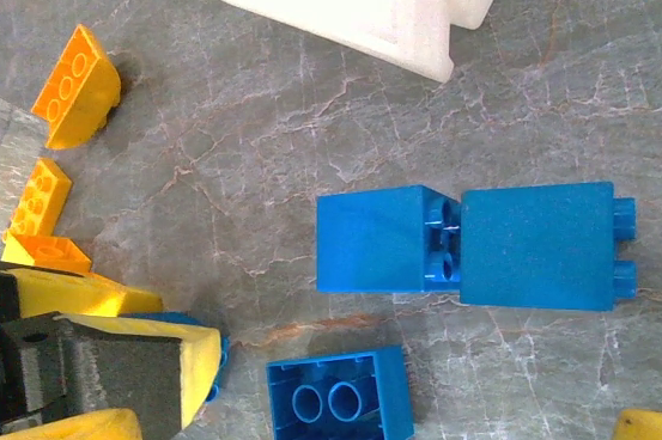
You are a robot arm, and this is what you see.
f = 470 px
how long the yellow lego at 76,99 in real life
Use centimetres.
=> 6.3 centimetres
The yellow lego at 76,99: how wide, in centimetres?
=> 3.8 centimetres
